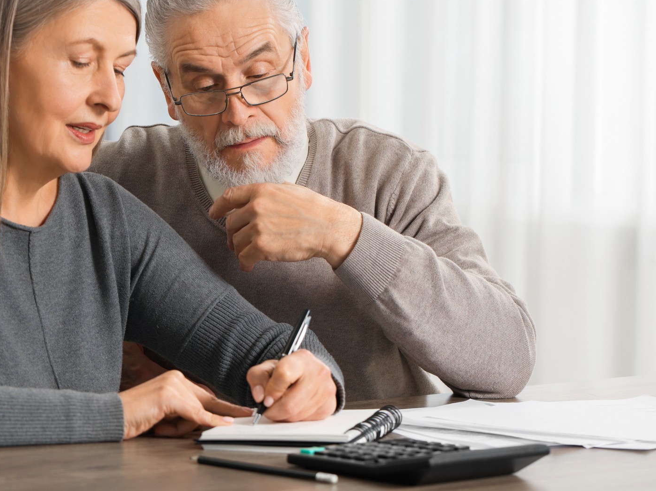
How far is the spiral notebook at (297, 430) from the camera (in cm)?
166.2
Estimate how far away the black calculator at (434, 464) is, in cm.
158.8
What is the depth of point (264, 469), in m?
1.599
